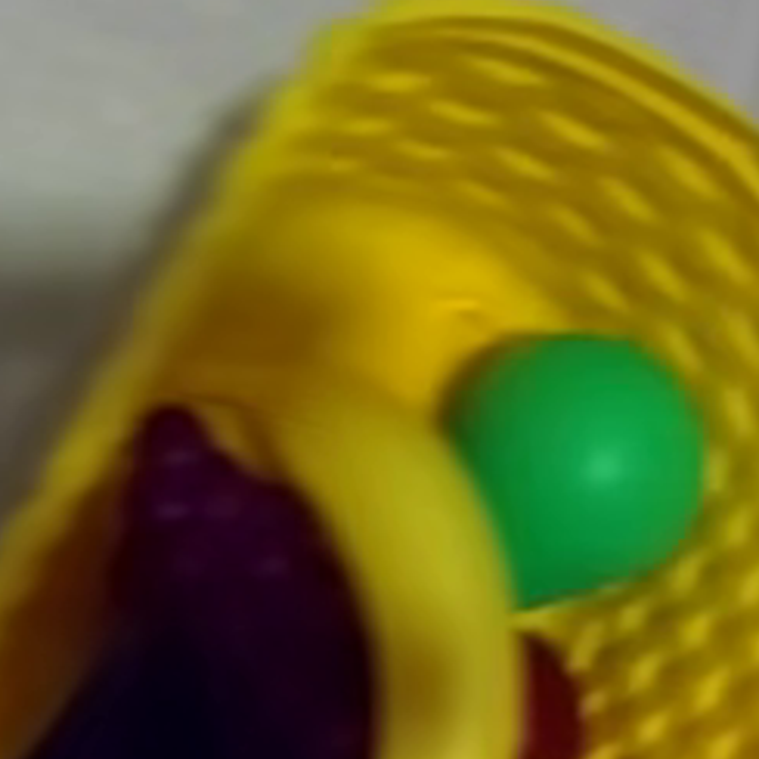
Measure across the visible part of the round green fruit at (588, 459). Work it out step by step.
Real size: about 6.1 cm
Endpoints: (539, 334), (634, 576)
Size in pixels = sqrt((634 - 539)^2 + (576 - 334)^2) = 260 px
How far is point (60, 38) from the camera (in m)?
0.292
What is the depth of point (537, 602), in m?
0.277
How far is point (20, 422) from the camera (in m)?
0.281
